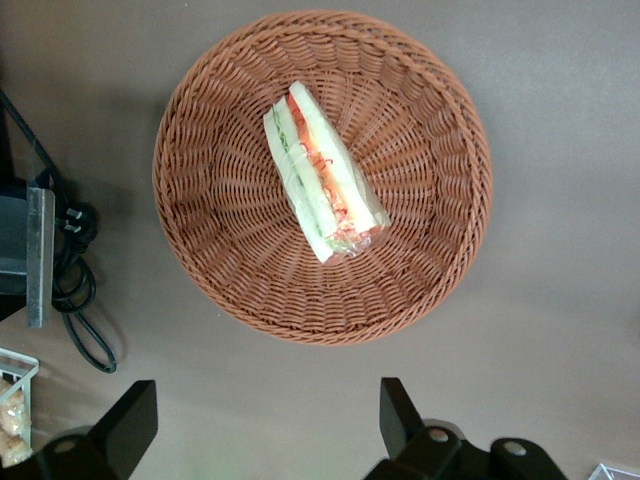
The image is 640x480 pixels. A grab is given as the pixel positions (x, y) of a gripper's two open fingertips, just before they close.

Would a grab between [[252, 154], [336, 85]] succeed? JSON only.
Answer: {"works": false, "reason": "off_balance"}

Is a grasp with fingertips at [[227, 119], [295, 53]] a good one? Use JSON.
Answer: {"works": false, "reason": "misses"}

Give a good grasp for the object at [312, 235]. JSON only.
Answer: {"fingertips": [[285, 237], [385, 176]]}

